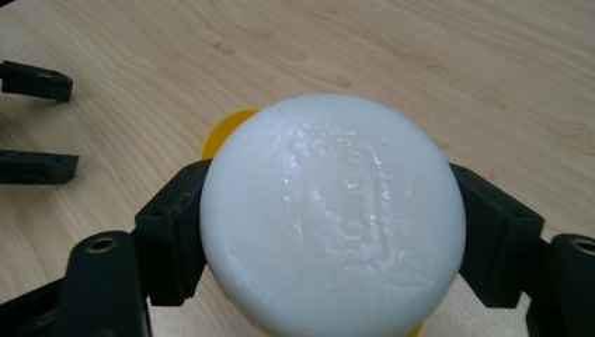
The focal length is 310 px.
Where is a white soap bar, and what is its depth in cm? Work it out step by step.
Location: (333, 212)
Opposite edges: (201, 215), (463, 215)
Span in pixels = 463 − 201 = 262 px
Physical span ≈ 6.3 cm
Distance = focal length × physical span / span in pixels = 310 × 6.3 / 262 = 7.5 cm
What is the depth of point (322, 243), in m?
0.07
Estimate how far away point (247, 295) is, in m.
0.06
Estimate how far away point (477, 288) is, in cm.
7.4
